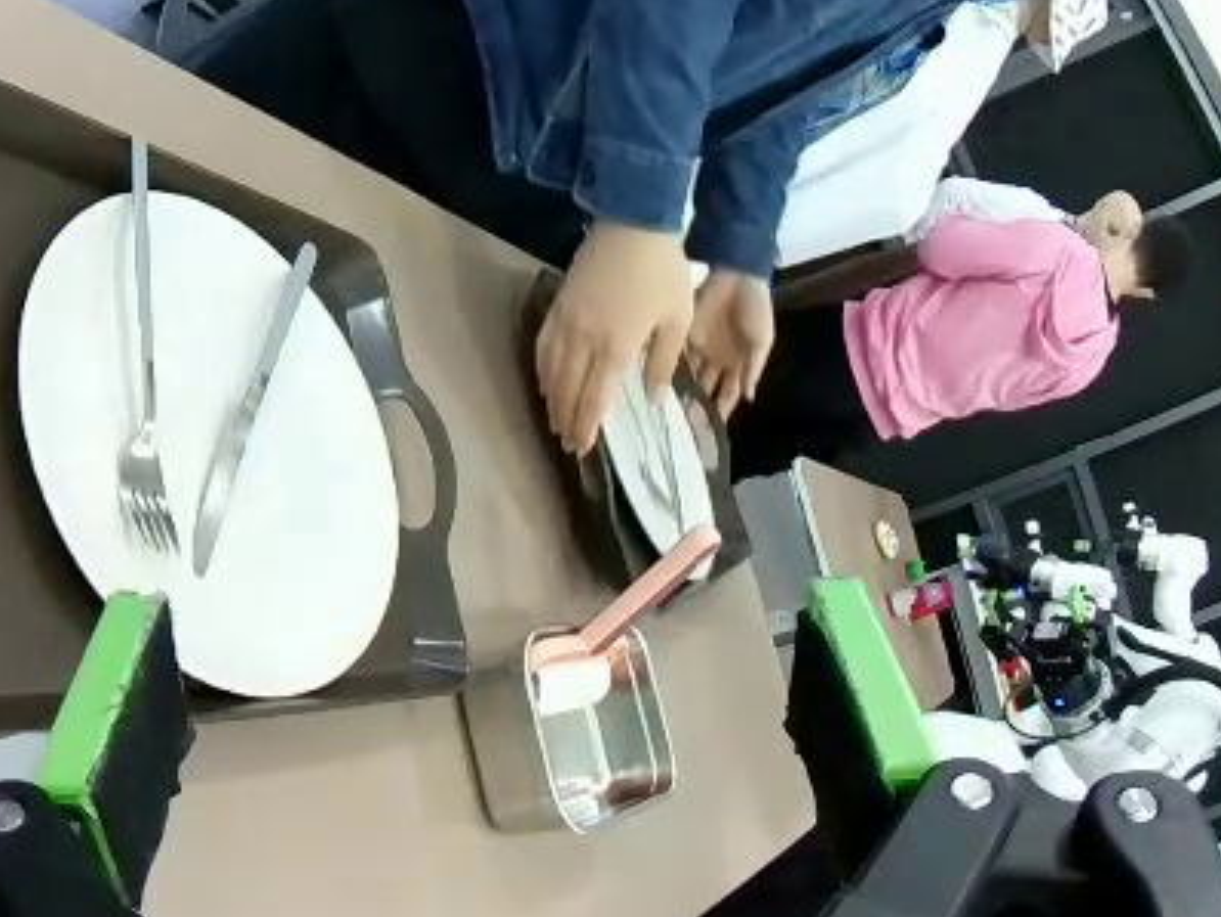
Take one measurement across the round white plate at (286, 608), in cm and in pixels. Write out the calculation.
Physical size: about 25.1 cm
Opposite edges: (90, 210), (326, 682)
Size in pixels = sqrt((326 - 90)^2 + (682 - 210)^2) = 528 px
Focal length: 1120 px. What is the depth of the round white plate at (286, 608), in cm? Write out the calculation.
Depth = focal length * physical size / size in pixels = 1120 * 25.1 / 528 = 53.2 cm
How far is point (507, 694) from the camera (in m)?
0.614
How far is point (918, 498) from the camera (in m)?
4.344
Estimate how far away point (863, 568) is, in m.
2.250
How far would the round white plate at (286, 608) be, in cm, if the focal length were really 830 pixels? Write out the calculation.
Depth = focal length * physical size / size in pixels = 830 * 25.1 / 528 = 39.5 cm
